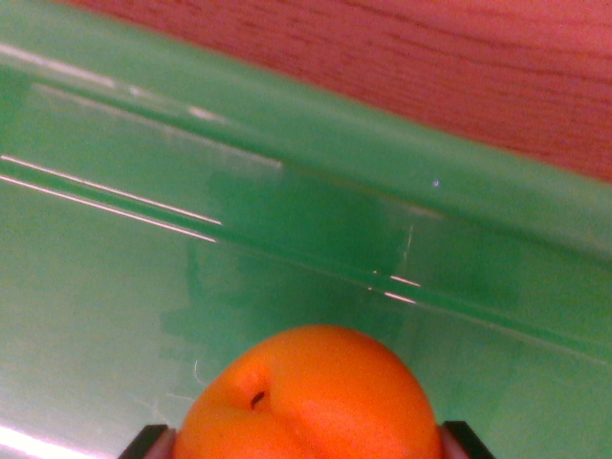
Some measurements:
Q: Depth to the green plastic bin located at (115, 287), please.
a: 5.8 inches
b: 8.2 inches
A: b
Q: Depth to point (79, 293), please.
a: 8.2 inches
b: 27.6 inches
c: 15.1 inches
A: a
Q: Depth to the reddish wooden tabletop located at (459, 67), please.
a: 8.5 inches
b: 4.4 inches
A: a
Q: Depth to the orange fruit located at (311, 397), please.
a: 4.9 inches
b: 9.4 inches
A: a
